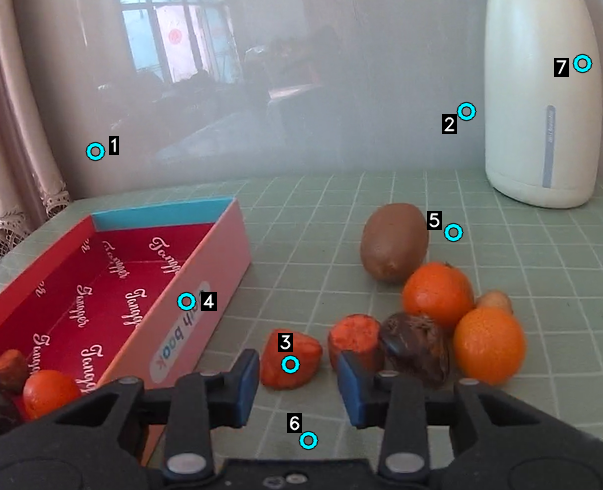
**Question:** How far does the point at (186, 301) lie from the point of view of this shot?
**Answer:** The camera is 7.9 in from the point at (186, 301).

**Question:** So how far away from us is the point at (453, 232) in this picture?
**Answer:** Depth: 11.3 in.

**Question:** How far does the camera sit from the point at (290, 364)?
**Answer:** The depth is 7.0 in.

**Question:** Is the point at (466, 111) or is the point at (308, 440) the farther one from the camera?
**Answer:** The point at (466, 111) is the farther one.

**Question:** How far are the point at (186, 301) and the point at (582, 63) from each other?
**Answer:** approx 14.2 in

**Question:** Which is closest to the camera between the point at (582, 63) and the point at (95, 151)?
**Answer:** Closer: the point at (582, 63)

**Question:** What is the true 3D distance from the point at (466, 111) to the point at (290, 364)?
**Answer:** Just about 14.3 in.

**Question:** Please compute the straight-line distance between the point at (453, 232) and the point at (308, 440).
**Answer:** I'd say 8.1 in.

